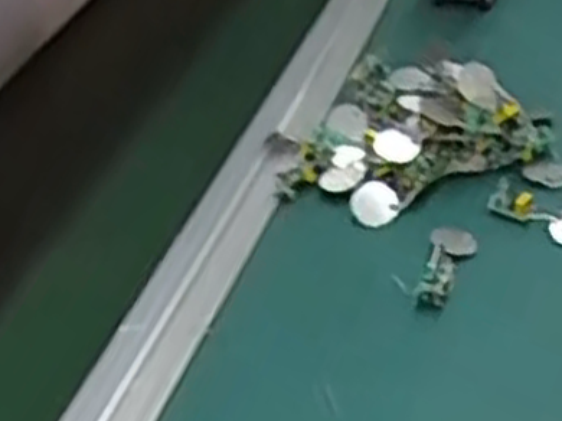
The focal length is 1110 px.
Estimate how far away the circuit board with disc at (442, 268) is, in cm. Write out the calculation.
Endpoints: (458, 228), (434, 309)
Real span ~ 4.4 cm
Span in pixels = sqrt((458 - 434)**2 + (309 - 228)**2) = 84 px
Depth = focal length * real span / span in pixels = 1110 * 4.4 / 84 = 58.1 cm
